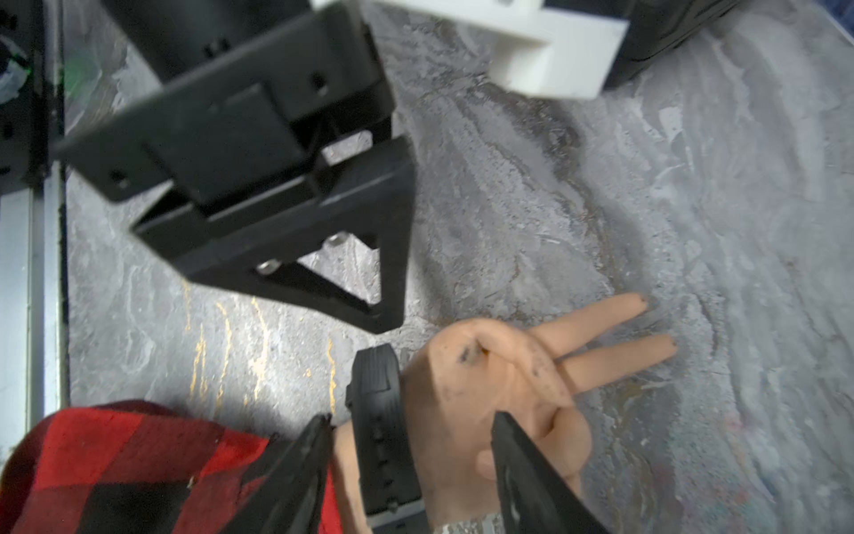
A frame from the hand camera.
The distance separating the black rubbery-strapped wristwatch at [392, 501] from the fingertips is 3.6 cm.
The distance separating the red-and-black checked fabric sleeve at [117, 468] from the fingertips is 14.3 cm.
